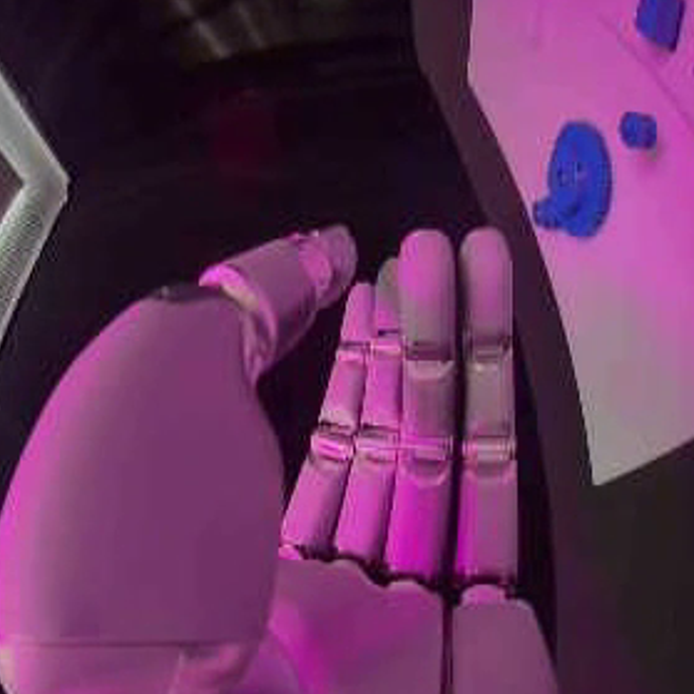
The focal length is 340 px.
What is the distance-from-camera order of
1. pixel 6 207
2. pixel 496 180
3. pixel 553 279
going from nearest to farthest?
pixel 553 279 → pixel 496 180 → pixel 6 207

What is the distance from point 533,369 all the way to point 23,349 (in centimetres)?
157.5

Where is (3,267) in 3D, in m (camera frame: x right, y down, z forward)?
(-1.507, -0.318, 0.967)

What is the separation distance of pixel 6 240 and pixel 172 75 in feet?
3.24

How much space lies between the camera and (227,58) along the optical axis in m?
1.09

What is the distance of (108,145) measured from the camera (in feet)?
4.21

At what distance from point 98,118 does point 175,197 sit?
0.75 metres

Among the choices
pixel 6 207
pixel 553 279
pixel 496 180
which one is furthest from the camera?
pixel 6 207

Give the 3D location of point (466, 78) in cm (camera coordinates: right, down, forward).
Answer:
(18.0, -29.3, 41.2)

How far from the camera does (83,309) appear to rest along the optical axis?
92.4 cm

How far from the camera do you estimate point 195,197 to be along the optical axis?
1004 mm

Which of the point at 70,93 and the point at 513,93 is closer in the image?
the point at 513,93

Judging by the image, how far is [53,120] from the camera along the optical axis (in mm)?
1126

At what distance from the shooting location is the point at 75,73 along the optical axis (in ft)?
3.30

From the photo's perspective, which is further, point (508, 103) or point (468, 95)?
point (468, 95)

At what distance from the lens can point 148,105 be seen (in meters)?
1.19

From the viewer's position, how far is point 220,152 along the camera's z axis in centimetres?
106.8

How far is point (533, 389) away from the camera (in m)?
0.34

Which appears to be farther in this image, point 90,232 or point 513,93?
point 90,232

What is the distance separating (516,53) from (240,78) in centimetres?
125.4

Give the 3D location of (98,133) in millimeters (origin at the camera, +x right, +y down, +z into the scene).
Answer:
(-1168, -883, 1228)

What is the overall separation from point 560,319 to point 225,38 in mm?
1332

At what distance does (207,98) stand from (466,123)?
3.802 ft
